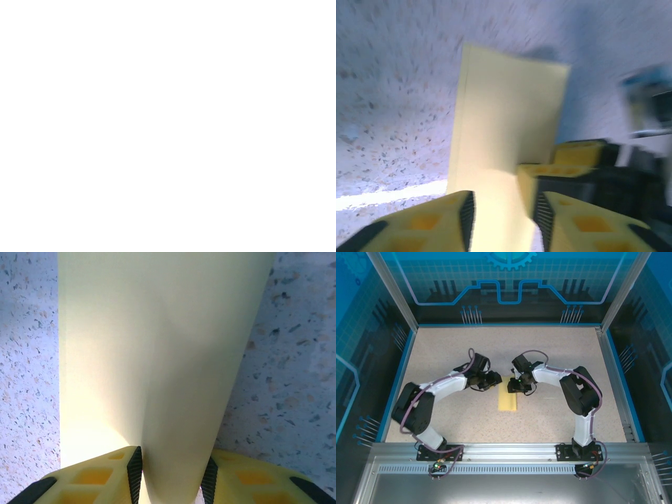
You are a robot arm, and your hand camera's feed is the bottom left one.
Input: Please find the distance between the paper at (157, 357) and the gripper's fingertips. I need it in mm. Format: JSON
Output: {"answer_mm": 45}
